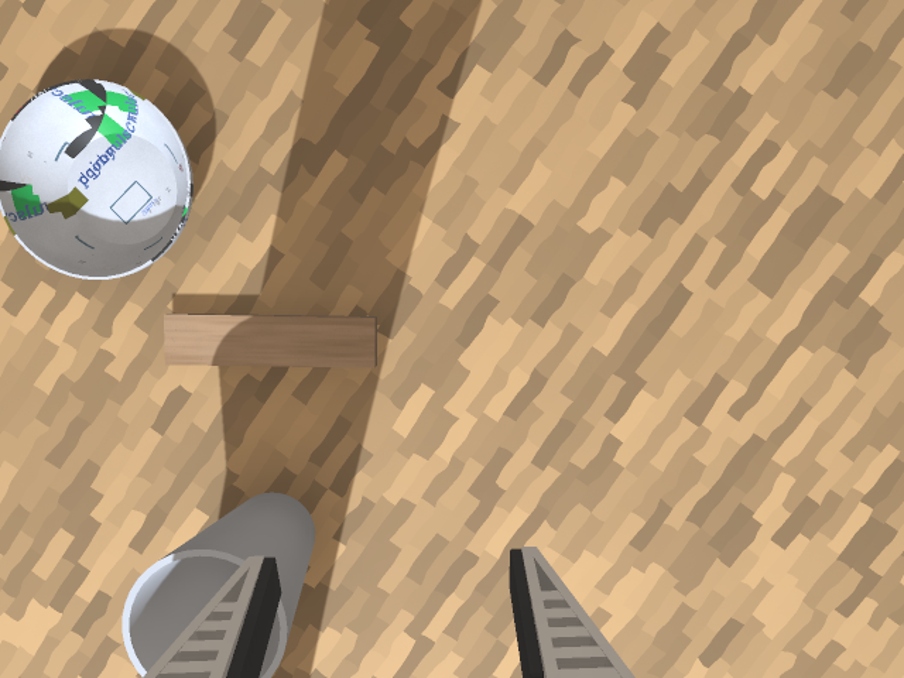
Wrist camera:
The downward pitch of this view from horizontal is 85°.
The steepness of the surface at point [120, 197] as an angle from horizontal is 0°.
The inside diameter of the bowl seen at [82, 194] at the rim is 0.095m.
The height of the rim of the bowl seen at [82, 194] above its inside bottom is 0.028m.
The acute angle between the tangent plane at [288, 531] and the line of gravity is 6°.
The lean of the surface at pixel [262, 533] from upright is 6°.
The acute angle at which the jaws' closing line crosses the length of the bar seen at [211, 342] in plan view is 2°.
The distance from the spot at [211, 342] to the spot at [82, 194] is 0.107m.
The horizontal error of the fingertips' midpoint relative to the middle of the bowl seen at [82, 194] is 0.200m.
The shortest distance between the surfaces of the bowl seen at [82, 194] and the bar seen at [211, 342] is 0.027m.
